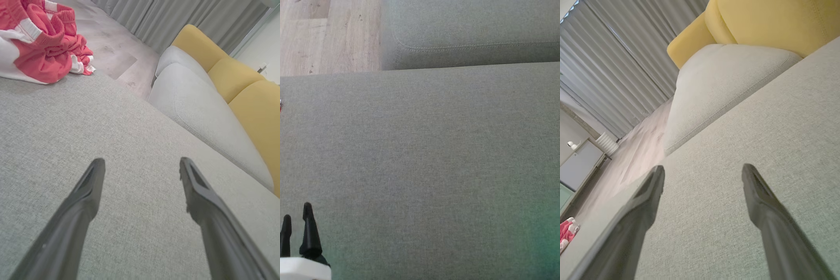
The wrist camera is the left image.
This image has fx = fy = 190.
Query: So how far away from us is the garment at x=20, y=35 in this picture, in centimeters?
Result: 20.6 cm.
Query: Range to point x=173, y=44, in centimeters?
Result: 268.2 cm.
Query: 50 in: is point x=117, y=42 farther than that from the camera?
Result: Yes.
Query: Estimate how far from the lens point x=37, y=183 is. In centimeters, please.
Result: 16.2 cm.
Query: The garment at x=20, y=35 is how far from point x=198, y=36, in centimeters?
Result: 278.9 cm.
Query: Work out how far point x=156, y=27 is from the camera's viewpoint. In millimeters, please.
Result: 3301 mm.
